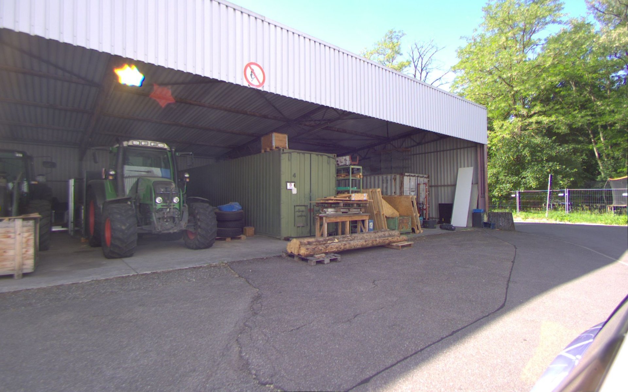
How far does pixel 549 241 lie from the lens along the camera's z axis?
11.1 m

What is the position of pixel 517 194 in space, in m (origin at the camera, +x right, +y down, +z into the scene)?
(16.57, 0.15, 25.86)

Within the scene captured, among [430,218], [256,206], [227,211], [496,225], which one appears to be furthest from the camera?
[430,218]

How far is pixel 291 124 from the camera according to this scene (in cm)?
1657

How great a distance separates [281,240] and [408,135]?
12.0 m

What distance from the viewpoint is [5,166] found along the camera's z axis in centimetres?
911

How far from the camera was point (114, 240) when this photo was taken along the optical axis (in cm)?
706

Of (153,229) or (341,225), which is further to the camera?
(341,225)

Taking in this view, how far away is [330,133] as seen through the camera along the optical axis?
18560mm

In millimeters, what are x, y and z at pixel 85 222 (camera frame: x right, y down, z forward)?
(-6941, 917, 10068)

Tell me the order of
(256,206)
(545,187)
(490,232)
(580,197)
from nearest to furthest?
(256,206)
(490,232)
(580,197)
(545,187)

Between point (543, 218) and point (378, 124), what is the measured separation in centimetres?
1368

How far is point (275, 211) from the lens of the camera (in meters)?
10.6

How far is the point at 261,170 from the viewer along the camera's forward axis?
11.3 metres

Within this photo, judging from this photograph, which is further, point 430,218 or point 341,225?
point 430,218

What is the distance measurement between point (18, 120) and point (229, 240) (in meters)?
10.9

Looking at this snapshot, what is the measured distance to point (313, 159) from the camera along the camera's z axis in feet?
36.6

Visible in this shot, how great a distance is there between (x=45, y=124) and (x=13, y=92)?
11.5 ft

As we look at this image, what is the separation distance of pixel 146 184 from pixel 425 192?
44.5ft

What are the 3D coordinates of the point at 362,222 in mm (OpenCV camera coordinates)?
(1905, 1042, 11648)

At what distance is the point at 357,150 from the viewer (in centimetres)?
2219

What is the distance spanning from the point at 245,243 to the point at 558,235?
12098 mm

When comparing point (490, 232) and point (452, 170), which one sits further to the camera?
point (452, 170)
